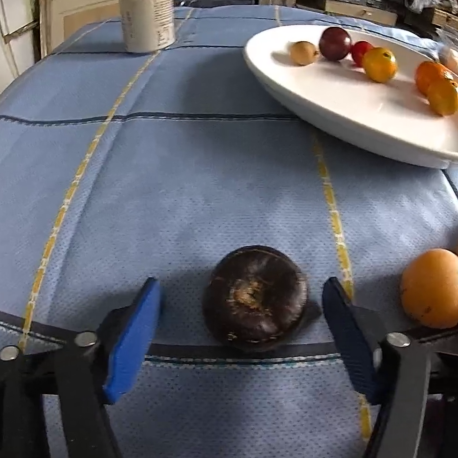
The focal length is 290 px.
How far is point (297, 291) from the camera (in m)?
0.107
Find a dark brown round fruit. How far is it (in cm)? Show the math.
Position in the image: (255, 301)
Endpoints: (209, 278), (301, 320)
Apparent span = √((301 − 209)² + (320 − 278)²) = 101 px
Physical span ≈ 3.9 cm
Distance = focal length × physical span / apparent span = 290 × 3.9 / 101 = 11.2 cm
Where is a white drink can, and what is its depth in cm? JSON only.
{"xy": [146, 16], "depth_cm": 26.3}
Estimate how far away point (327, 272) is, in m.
0.135
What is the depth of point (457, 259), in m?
0.108
